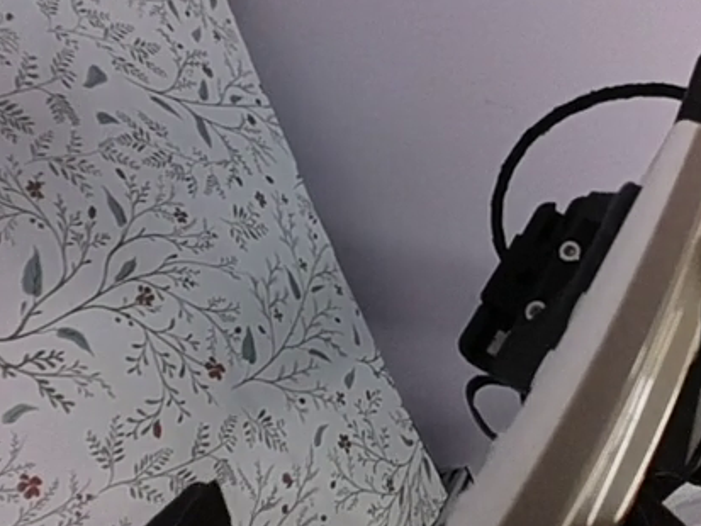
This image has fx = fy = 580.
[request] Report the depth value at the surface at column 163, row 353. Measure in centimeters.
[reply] 38.5
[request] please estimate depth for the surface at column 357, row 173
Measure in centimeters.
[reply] 71.3
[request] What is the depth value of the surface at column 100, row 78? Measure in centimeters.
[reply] 42.9
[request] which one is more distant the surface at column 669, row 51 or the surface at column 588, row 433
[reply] surface at column 669, row 51
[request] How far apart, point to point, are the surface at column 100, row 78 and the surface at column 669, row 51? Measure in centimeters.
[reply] 57.6
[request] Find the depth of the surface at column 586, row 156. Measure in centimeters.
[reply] 59.8
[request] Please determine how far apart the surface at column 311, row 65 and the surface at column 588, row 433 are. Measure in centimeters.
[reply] 71.2
